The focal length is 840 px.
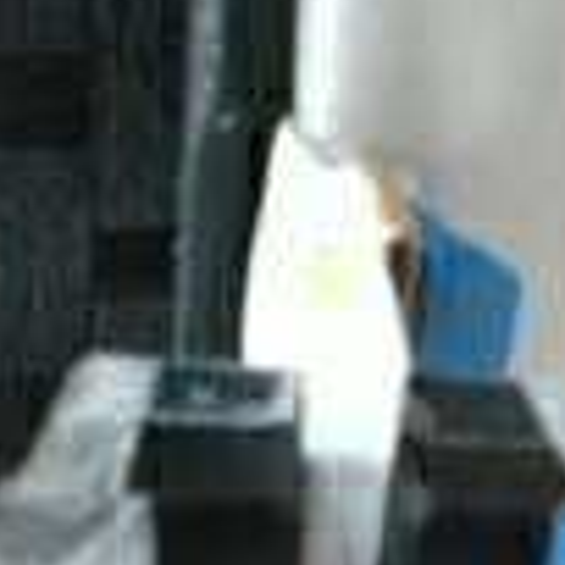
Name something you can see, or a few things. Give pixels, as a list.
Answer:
- white strip [329,329]

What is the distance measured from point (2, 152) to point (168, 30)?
2.55 inches

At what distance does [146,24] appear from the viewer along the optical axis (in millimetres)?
264

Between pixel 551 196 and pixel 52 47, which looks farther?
pixel 52 47

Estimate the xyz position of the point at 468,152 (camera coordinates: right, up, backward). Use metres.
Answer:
(0.024, 0.017, -0.108)

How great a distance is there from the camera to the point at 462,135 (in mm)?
108

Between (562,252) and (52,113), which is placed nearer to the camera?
(562,252)

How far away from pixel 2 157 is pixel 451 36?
0.198m

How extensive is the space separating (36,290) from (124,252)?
0.110 feet

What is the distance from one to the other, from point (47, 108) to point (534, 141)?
0.194 m

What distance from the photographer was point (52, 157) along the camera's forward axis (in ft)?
0.903

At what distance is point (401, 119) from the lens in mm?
107

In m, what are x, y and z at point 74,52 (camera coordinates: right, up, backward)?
(-0.063, 0.070, -0.262)

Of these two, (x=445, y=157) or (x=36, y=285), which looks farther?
(x=36, y=285)

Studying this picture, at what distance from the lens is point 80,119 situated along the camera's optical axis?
0.891 ft

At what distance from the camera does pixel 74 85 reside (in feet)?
0.874

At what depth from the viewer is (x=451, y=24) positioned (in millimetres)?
105

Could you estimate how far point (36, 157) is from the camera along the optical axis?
27.4cm
